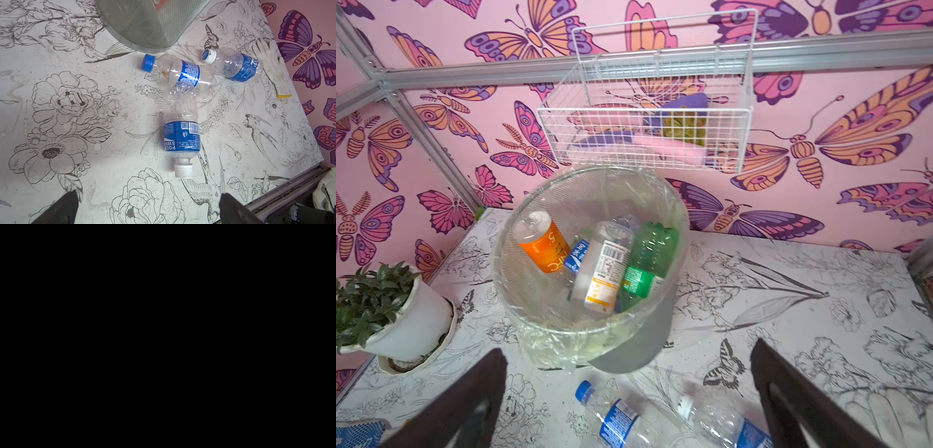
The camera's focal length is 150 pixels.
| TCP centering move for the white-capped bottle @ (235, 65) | Right 21.7 centimetres / up 2.8 centimetres. |
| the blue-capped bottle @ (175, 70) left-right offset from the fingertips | Right 5.3 centimetres. |
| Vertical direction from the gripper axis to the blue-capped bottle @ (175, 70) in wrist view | Up. |
